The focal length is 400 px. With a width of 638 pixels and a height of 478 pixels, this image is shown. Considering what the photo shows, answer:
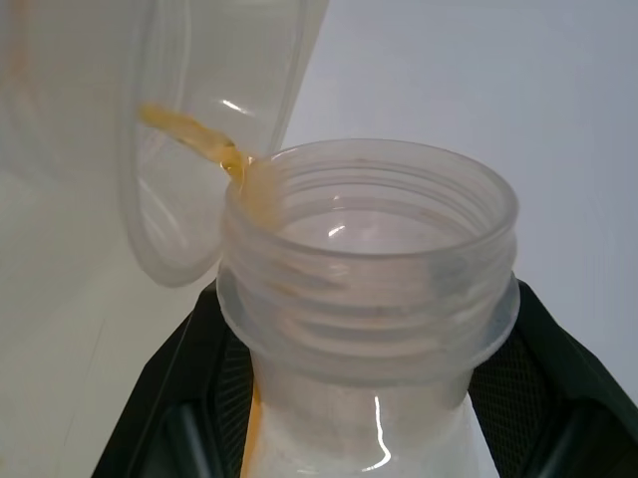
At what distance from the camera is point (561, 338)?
0.067 m

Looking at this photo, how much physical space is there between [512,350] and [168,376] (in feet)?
0.191

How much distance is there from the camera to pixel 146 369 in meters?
0.063

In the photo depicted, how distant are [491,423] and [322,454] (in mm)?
37

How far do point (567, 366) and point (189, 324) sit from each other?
63 mm

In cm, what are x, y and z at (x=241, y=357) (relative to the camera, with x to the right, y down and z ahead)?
(-1.3, 2.1, 6.9)

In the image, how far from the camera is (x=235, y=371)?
0.067 m

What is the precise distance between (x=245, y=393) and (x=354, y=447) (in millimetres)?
30

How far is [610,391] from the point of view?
0.061 metres

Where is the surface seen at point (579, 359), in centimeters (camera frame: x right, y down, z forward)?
(4.3, 2.0, 6.3)

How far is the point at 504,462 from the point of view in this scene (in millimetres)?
71

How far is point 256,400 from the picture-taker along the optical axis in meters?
0.082

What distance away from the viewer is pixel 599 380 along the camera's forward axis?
2.42 inches

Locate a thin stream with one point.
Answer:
(200, 136)

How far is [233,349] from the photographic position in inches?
2.59
